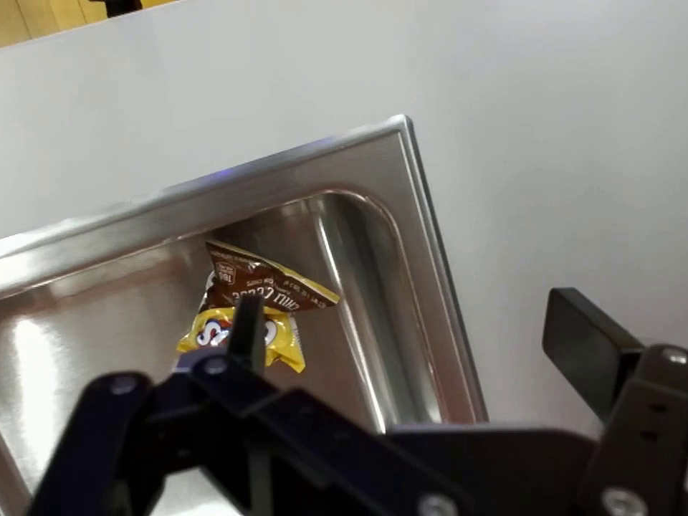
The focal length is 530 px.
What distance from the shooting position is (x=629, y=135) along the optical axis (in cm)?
42.5

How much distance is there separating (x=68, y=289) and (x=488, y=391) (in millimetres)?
358

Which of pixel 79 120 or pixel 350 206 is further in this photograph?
pixel 350 206

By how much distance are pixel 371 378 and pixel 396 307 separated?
3.53 inches

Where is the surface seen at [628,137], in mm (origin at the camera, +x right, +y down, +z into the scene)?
(220, -93, 426)

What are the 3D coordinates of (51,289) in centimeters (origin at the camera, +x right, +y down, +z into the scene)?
(-24.4, 2.7, 42.3)

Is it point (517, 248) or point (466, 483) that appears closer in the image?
point (466, 483)

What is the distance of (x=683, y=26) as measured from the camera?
0.419 m

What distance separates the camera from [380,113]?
374 millimetres

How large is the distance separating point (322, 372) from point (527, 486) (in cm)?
41.9

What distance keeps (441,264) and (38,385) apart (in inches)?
13.90

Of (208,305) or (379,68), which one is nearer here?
(379,68)

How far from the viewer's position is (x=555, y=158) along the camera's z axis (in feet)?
1.357

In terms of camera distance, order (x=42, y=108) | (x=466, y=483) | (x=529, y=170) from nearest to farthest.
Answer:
(x=466, y=483)
(x=42, y=108)
(x=529, y=170)

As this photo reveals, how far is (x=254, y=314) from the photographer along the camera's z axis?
0.466 feet

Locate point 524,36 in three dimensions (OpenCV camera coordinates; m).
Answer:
(0.129, -0.159, 0.390)

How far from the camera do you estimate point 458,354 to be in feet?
1.359

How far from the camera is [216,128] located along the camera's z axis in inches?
13.75

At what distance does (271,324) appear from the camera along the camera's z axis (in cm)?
46.4

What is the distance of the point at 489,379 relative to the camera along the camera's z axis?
1.430ft

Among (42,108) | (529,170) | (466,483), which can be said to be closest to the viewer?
(466,483)

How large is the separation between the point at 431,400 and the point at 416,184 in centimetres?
18.4

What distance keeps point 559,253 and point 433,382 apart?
0.143 m
